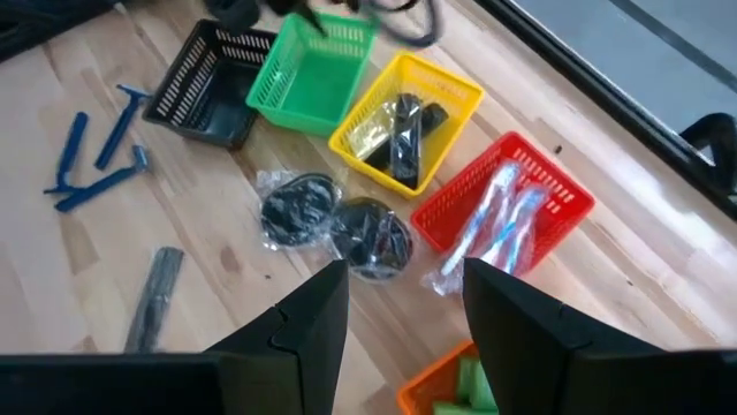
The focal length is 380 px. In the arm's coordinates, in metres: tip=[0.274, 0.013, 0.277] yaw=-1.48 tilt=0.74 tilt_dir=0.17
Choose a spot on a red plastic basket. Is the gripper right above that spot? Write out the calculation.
Red plastic basket: at (507, 218)
Going straight down, the gripper lands at: (405, 332)
Offset right in the image: about 0.100 m
Offset up in the image: about 0.102 m
Image right, in the arm's axes = (cos(yaw), sin(yaw)) = (cos(-1.48), sin(-1.48)) = (0.091, -0.996)
Image up, in the arm's axes = (-sin(yaw), cos(yaw)) = (0.996, 0.091)
Move = offset right * image right + offset up * image up = 0.100 * (0.091, -0.996) + 0.102 * (0.996, 0.091) = (0.111, -0.090) m
New position = tip + move = (0.274, 0.013) + (0.111, -0.090) = (0.385, -0.077) m
Length of the move = sqrt(0.111^2 + (-0.090)^2) = 0.143 m
Lined up (within 0.02 m)? 0.143 >= 0.02, so no
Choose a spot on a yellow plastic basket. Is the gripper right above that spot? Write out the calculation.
Yellow plastic basket: at (405, 122)
Going straight down, the gripper lands at: (405, 332)
Offset right in the image: about 0.006 m
Offset up in the image: about 0.232 m
Image right, in the arm's axes = (cos(yaw), sin(yaw)) = (cos(-1.48), sin(-1.48)) = (0.091, -0.996)
Image up, in the arm's axes = (-sin(yaw), cos(yaw)) = (0.996, 0.091)
Move = offset right * image right + offset up * image up = 0.006 * (0.091, -0.996) + 0.232 * (0.996, 0.091) = (0.232, 0.015) m
New position = tip + move = (0.274, 0.013) + (0.232, 0.015) = (0.506, 0.028) m
Length of the move = sqrt(0.232^2 + 0.015^2) = 0.232 m
Lined up (within 0.02 m)? 0.232 >= 0.02, so no
